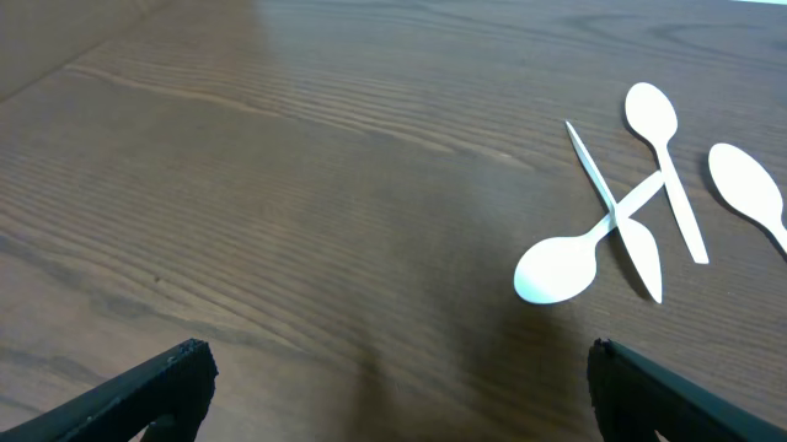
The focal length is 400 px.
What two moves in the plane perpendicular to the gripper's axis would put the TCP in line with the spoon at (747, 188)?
233 mm right, then 23 mm down
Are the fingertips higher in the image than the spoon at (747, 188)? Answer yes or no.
no
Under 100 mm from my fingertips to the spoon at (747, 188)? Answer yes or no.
no
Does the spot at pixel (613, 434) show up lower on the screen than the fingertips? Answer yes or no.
yes
